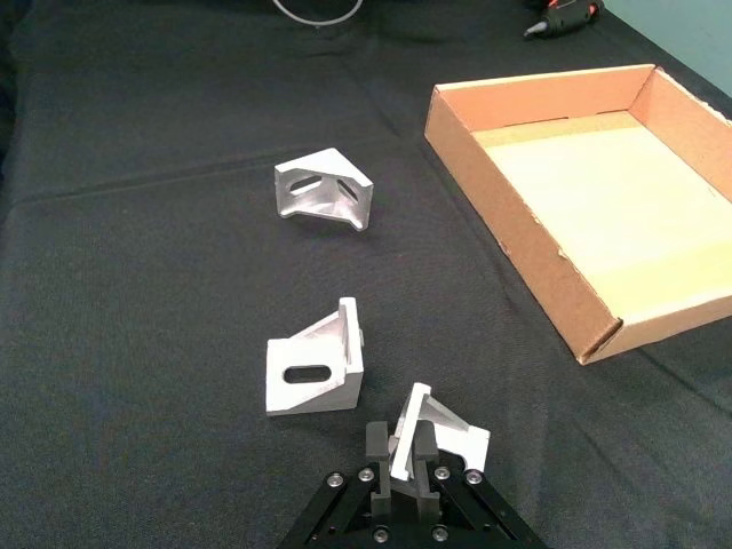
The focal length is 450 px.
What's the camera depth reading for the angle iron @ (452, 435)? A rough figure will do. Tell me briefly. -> Around 172 millimetres.
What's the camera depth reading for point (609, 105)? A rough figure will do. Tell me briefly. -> Around 374 millimetres.
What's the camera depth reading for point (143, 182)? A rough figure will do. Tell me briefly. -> Around 278 millimetres.
